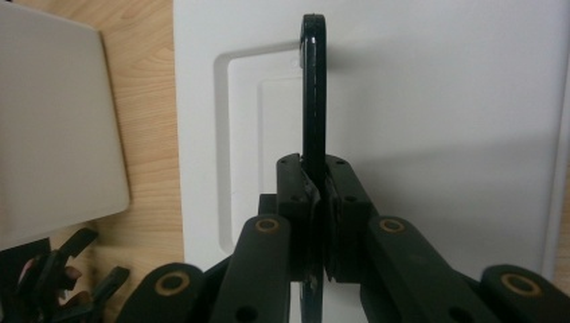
Can you see whether point 88,46 or point 377,109 is farther from the camera? Use a full sentence.
Between point 88,46 and point 377,109, the more distant from the lens is point 88,46.
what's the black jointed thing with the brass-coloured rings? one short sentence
It's the gripper the camera is mounted with.
Report the point-to-point distance between point 88,46 and the point near 436,135. Use a full sentence.
The point near 436,135 lies at a distance from point 88,46 of about 35.7 cm.
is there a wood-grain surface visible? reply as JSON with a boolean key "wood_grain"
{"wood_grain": true}
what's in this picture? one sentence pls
A black gripper is holding a thin, dark, flat object edge-on above a white molded tray-like piece, with another white piece to the left.
Ranking the point near 436,135 and point 59,34 by distance from the camera, which comes out farther? Use a full sentence.
Of the point near 436,135 and point 59,34, the camera is farther from point 59,34.
